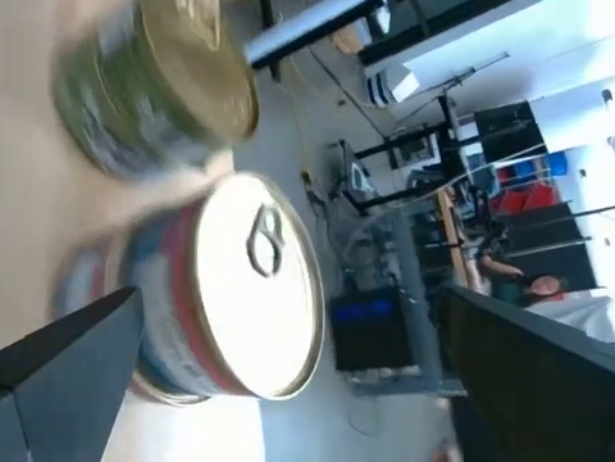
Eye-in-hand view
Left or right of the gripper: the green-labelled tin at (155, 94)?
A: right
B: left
B
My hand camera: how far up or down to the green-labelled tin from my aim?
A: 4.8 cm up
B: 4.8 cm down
A
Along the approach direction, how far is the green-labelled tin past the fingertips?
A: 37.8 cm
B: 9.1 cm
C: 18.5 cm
B
